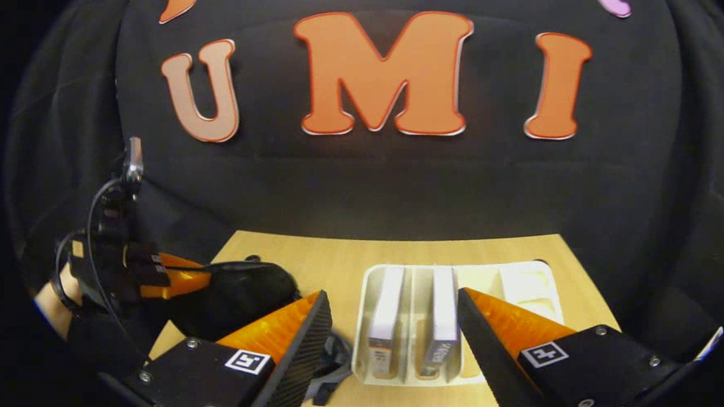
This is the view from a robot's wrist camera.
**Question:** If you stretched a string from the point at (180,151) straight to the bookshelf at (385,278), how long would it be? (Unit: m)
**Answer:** Approximately 0.623m

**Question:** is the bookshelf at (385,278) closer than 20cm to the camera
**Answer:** No

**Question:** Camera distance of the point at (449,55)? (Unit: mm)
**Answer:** Approximately 409mm

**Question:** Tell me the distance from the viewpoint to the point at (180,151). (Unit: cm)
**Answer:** Approximately 56.6cm

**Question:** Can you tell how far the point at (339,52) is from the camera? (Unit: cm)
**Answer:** Approximately 43.4cm

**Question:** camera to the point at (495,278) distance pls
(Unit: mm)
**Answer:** Approximately 421mm

